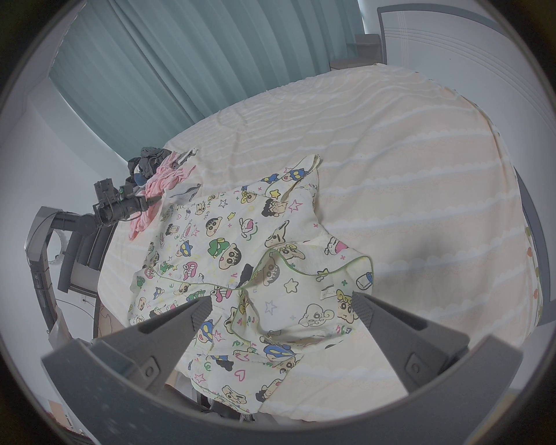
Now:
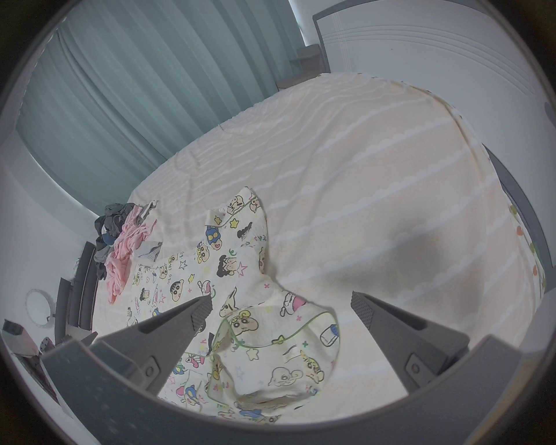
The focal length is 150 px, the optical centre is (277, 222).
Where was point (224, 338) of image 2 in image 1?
[258, 273]
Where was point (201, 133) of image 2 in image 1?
[247, 96]
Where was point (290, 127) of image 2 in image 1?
[345, 103]
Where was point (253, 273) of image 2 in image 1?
[307, 210]
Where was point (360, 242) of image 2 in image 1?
[402, 207]
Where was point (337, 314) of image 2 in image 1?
[374, 264]
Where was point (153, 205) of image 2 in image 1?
[192, 153]
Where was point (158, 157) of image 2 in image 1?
[196, 112]
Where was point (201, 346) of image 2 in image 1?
[230, 279]
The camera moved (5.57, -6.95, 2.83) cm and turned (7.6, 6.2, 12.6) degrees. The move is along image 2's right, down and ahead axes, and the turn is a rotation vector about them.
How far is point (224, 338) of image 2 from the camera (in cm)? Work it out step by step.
Match in image 1: (258, 273)
Lens distortion: too large to triangulate
Estimated depth ≈ 21.2 cm
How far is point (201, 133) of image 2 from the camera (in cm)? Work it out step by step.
Match in image 1: (247, 96)
Lens distortion: too large to triangulate
Estimated depth ≈ 114.6 cm
